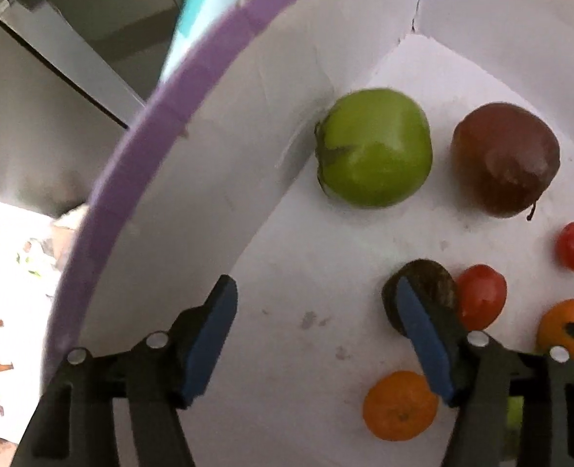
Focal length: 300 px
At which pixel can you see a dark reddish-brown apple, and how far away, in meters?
508,165, 0.125 meters

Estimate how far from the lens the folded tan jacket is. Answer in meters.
I don't see the folded tan jacket anywhere in the frame.

